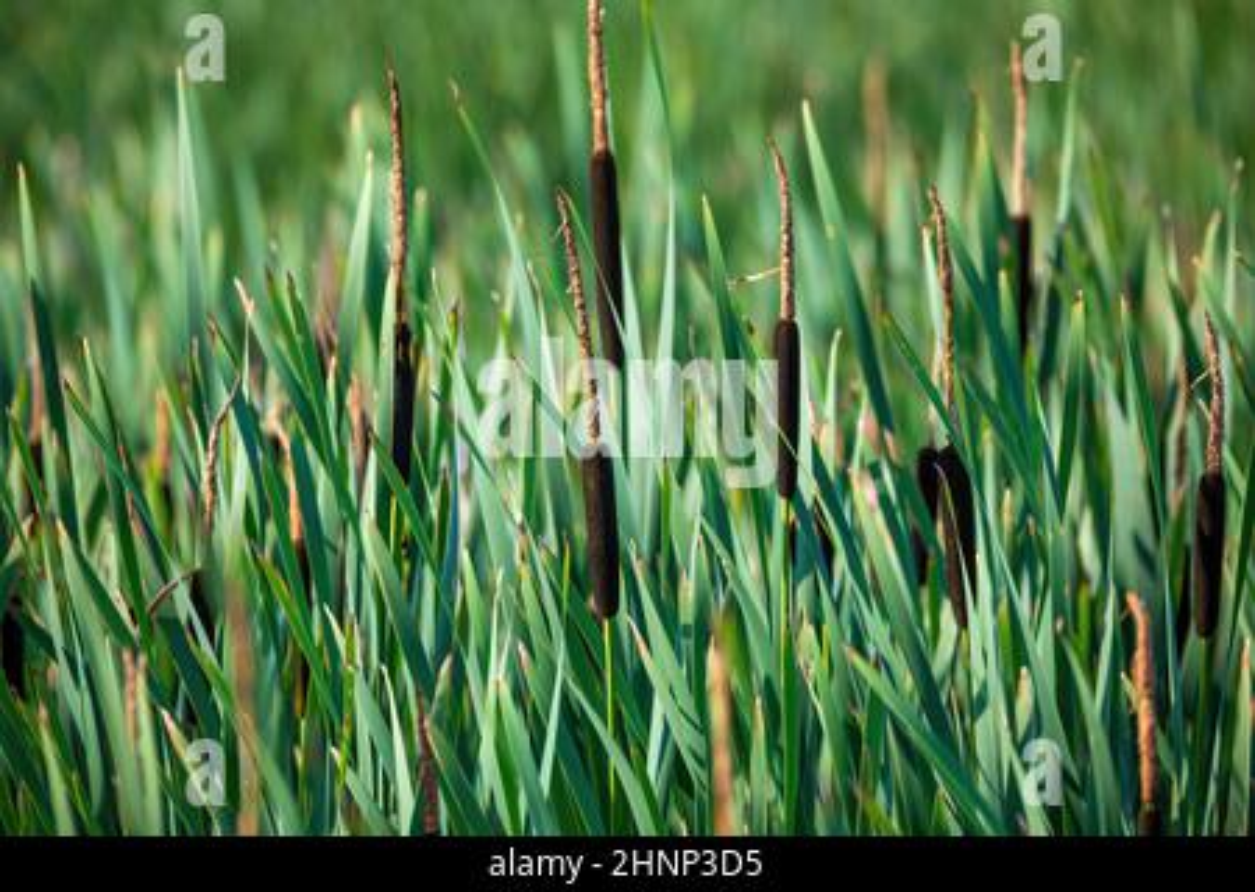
the dried flower spike near (592, 461) camera range: 2.2 m
the spot at (628, 623) depth from viewpoint: 2.4 m
the spot at (782, 712) depth: 2.2 m
measured depth of the spot at (531, 450): 2.5 m
